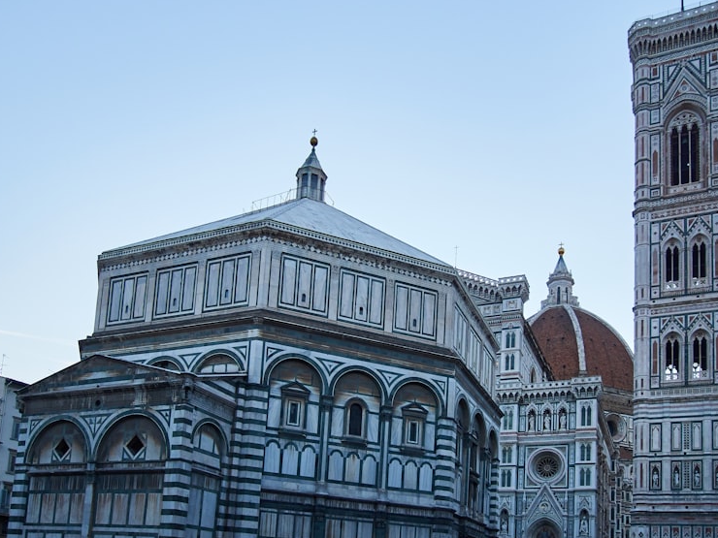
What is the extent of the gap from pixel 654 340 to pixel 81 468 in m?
54.0

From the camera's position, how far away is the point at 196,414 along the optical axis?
34.5 m

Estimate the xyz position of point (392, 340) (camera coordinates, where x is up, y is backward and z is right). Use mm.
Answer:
(-3013, -41053, 1404)

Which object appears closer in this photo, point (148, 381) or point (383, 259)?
point (148, 381)

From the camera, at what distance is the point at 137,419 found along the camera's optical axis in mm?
34796

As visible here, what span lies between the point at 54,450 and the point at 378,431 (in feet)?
41.0

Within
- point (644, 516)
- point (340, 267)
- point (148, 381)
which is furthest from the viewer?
point (644, 516)

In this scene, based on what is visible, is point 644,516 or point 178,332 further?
point 644,516

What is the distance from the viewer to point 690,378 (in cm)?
7513

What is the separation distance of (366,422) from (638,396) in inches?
1692

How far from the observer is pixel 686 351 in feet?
249

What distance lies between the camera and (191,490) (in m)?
34.5

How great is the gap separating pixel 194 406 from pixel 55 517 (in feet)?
22.4

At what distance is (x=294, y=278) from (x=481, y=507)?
15.5 metres

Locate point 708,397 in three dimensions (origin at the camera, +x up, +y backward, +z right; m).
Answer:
(-9.82, -73.56, 26.63)

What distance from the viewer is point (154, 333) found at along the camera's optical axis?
4129 cm

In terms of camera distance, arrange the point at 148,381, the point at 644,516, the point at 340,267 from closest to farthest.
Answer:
1. the point at 148,381
2. the point at 340,267
3. the point at 644,516

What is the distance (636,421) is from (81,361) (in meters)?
52.0

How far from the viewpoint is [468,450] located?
44437mm

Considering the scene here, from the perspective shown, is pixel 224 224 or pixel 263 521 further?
pixel 224 224

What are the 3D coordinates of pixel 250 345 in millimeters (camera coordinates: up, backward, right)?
(-3000, -38439, -4225)

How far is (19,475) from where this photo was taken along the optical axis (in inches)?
1468

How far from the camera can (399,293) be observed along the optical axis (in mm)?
42266
